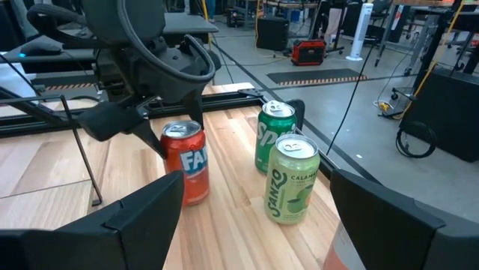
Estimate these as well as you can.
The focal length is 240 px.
If someone wants the gripper to touch the red can at (x=183, y=138), which way, left or right, should they move it in the camera's view? left
Exchanging the green can at (x=295, y=158) with the red can at (x=183, y=138), does the green can at (x=295, y=158) travel toward the image's right or left side? left
